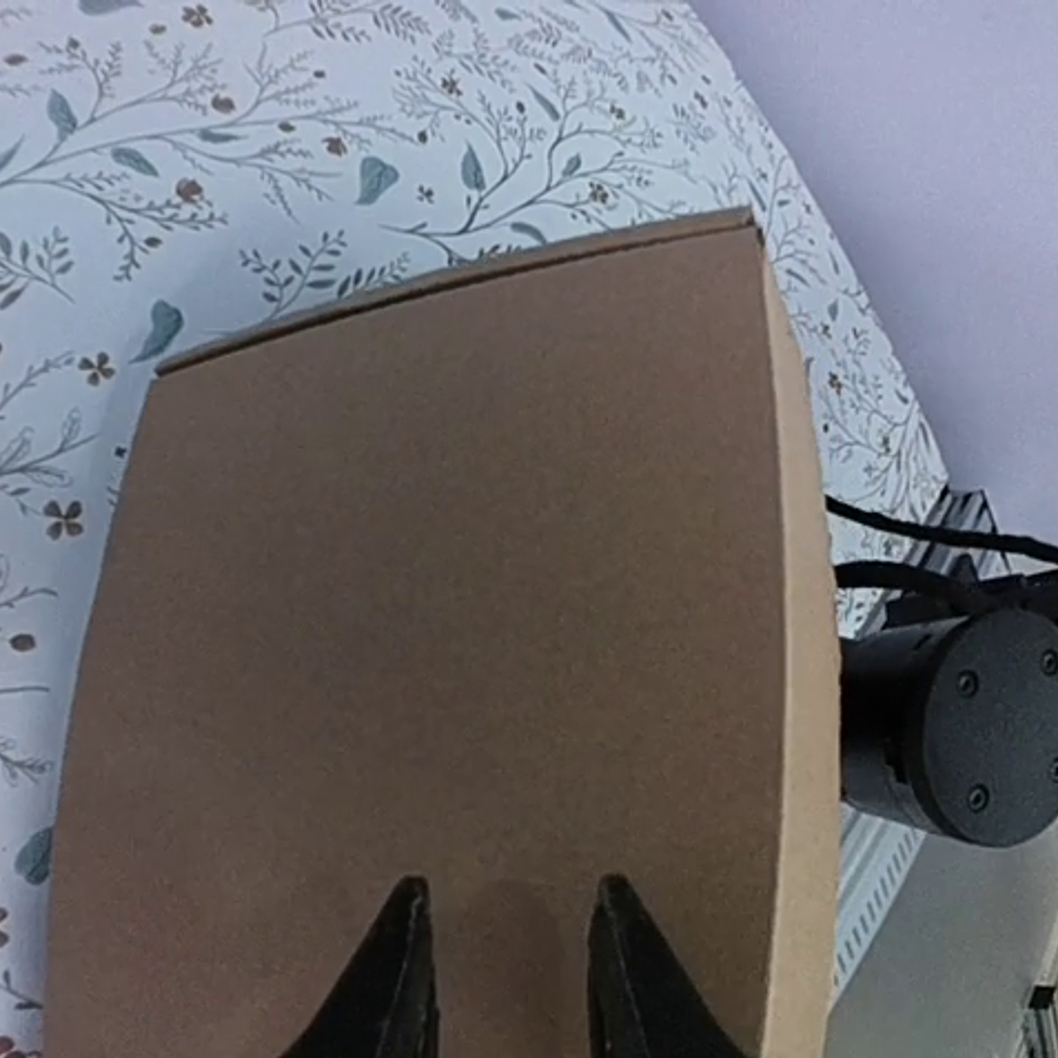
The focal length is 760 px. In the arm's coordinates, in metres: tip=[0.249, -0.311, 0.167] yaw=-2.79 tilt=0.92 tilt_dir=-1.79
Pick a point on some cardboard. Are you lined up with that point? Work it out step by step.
Cardboard: pixel (466, 604)
Going straight down, the gripper lands at: (443, 891)
Offset right in the picture: about 0.009 m
Offset up in the picture: about 0.049 m
Picture right, in the arm's axes = (cos(yaw), sin(yaw)) = (cos(-2.79), sin(-2.79)) = (-0.939, -0.344)
Picture up, in the arm's axes = (-sin(yaw), cos(yaw)) = (0.344, -0.939)
Move = offset right * picture right + offset up * picture up = 0.009 * (-0.939, -0.344) + 0.049 * (0.344, -0.939) = (0.008, -0.049) m
New position = tip + move = (0.249, -0.311) + (0.008, -0.049) = (0.257, -0.360) m
Distance to move = sqrt(0.008^2 + (-0.049)^2) = 0.050 m
Lined up (within 0.02 m)? 0.050 >= 0.02, so no
